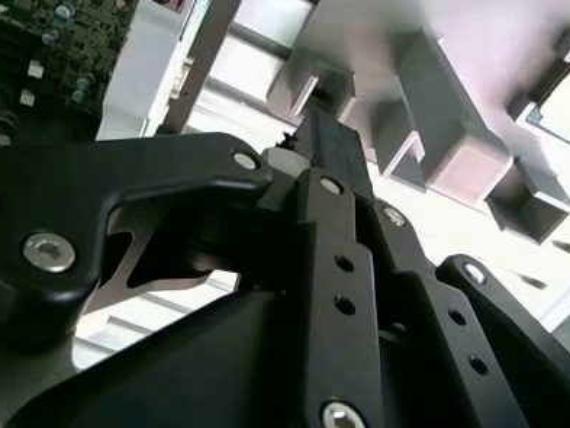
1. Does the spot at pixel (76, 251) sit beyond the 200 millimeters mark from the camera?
no
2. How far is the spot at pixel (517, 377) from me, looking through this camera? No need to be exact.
The spot at pixel (517, 377) has a depth from the camera of 102 millimeters.
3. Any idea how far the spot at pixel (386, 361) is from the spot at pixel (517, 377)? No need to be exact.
The actual distance between the spot at pixel (386, 361) and the spot at pixel (517, 377) is close to 29 millimeters.
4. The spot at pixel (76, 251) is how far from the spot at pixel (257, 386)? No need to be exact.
The distance separating the spot at pixel (257, 386) and the spot at pixel (76, 251) is roughly 29 millimeters.
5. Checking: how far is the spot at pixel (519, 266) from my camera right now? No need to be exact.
The camera is separated from the spot at pixel (519, 266) by 455 millimeters.
